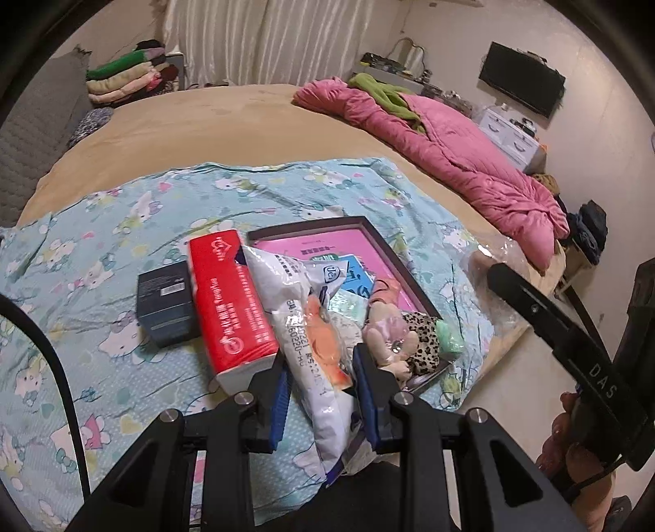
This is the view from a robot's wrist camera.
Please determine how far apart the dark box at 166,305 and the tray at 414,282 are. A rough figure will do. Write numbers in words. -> thirty-six centimetres
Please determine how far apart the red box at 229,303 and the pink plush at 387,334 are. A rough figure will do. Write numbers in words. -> seventeen centimetres
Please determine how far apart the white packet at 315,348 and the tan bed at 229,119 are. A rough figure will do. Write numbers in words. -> one hundred centimetres
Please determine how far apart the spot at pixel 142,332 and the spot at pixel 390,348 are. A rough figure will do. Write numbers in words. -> thirty-three centimetres
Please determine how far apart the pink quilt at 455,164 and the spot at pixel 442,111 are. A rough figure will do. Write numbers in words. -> forty-five centimetres
